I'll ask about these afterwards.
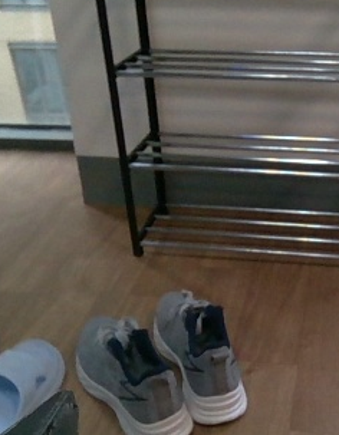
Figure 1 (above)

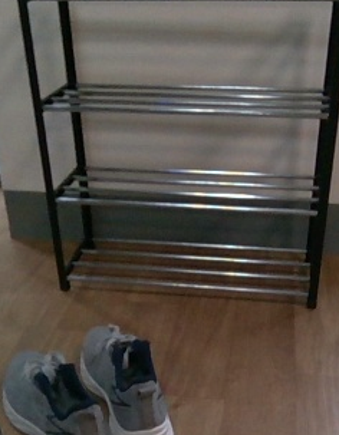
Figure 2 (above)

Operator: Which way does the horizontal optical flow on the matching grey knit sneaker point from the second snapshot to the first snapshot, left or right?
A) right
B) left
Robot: A
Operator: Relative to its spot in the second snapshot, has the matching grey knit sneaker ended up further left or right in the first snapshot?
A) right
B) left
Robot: A
